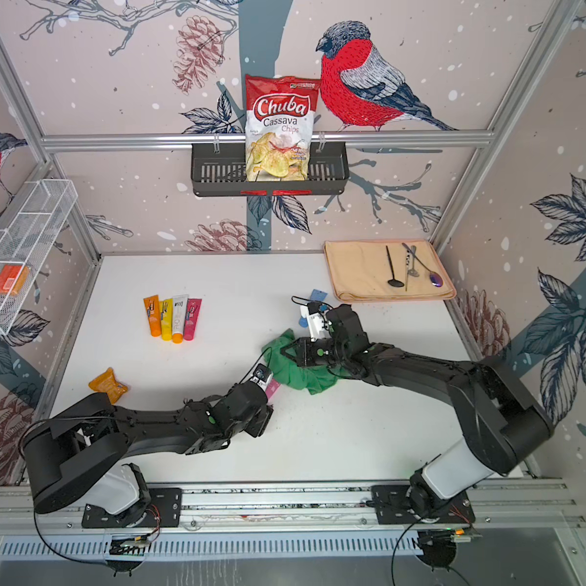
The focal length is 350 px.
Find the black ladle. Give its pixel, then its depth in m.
(393, 282), 1.151 m
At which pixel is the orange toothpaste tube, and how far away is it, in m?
(152, 303), 1.087 m
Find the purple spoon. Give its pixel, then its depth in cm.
(436, 280), 113.9 cm
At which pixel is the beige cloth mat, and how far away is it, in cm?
(362, 270), 117.8 cm
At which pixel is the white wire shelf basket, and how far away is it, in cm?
(40, 208), 91.2 cm
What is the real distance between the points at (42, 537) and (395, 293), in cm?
107.9
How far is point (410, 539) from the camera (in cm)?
71.3
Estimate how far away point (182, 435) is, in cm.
56.3
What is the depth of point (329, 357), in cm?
77.7
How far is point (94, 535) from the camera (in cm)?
72.7
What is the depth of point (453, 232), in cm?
117.0
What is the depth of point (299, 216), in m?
1.198
